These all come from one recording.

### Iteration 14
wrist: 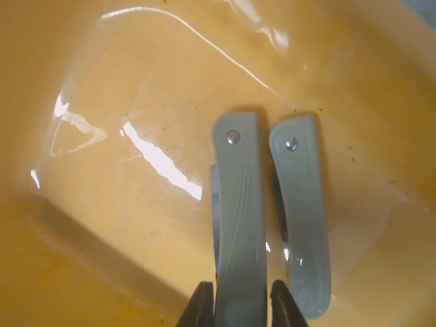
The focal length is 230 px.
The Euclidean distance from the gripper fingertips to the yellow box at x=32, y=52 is 0.126 m.

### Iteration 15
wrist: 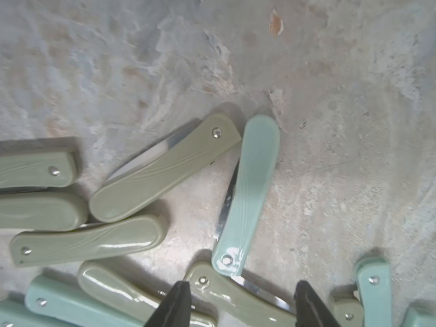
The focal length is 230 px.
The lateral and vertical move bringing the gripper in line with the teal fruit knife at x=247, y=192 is 0.003 m right and 0.006 m up.
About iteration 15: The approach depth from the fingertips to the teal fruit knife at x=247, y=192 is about 0.057 m.
